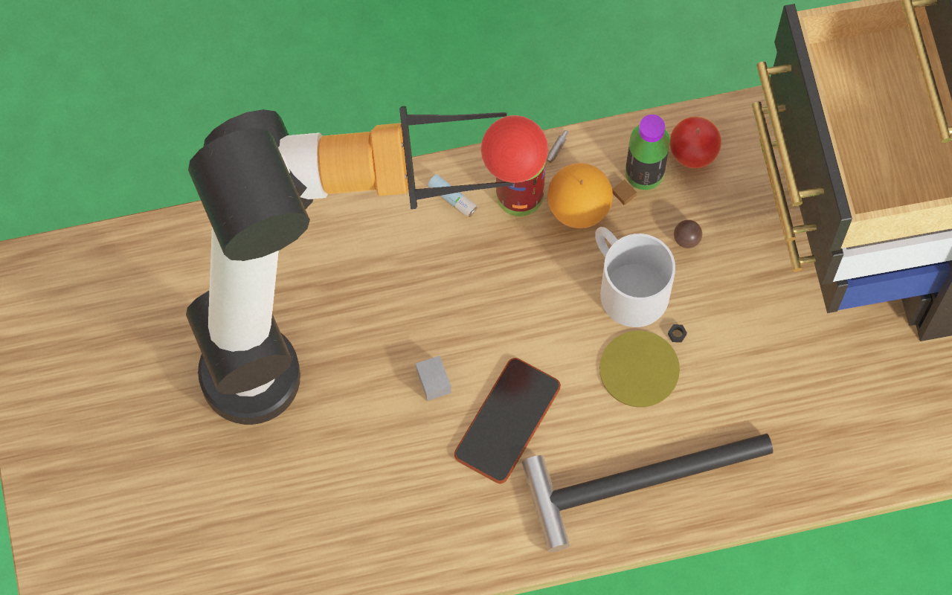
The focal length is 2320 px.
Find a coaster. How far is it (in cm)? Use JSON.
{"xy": [639, 369], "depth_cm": 275.3}
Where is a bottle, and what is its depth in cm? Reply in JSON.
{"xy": [648, 153], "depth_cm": 274.4}
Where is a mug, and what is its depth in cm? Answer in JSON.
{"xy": [635, 277], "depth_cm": 279.4}
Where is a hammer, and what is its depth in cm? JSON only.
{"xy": [625, 482], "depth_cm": 268.3}
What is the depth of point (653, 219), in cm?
282.5
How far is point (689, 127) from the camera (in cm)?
280.5
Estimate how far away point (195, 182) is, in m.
2.279
